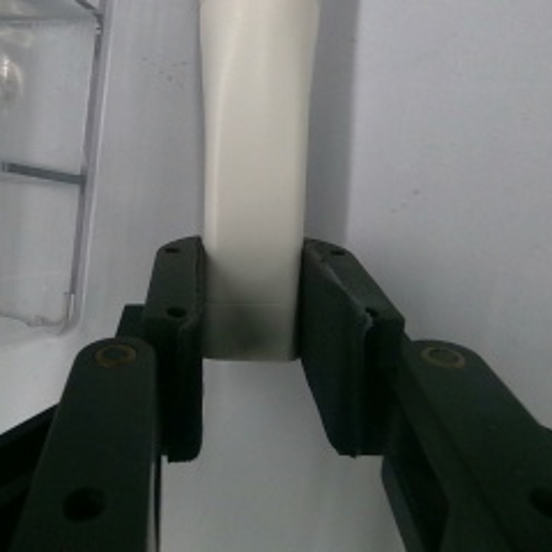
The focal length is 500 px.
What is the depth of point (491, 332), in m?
0.105
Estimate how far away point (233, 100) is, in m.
0.085
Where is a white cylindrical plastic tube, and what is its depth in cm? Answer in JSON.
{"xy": [258, 31], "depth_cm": 8.3}
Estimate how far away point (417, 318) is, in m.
0.109
